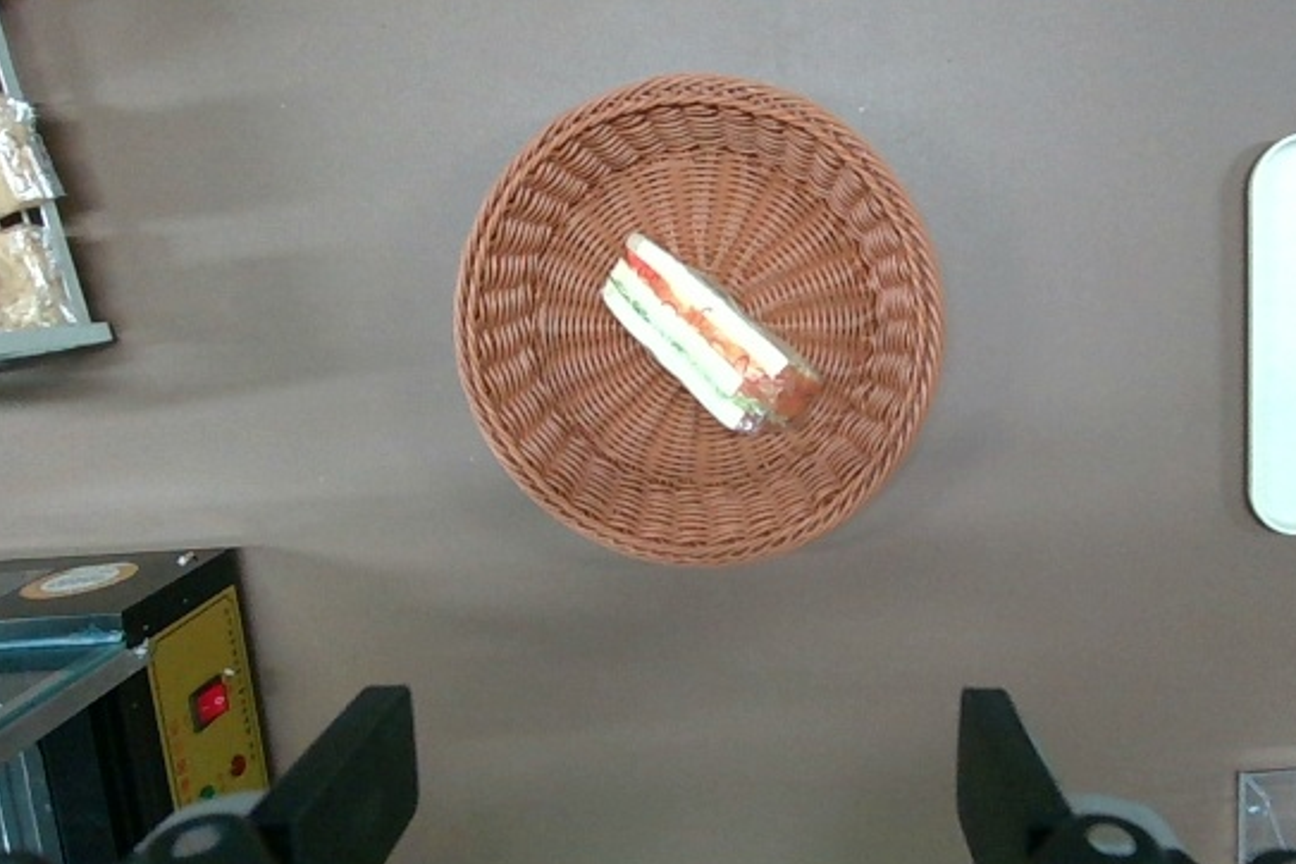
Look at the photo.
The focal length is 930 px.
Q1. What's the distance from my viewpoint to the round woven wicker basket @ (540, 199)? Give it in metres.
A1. approx. 0.560 m

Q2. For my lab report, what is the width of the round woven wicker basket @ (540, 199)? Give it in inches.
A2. approx. 11.5 in

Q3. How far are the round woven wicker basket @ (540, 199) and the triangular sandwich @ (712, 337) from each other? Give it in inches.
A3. approx. 5.8 in

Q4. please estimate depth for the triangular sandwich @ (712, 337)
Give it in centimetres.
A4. approx. 50.9 cm

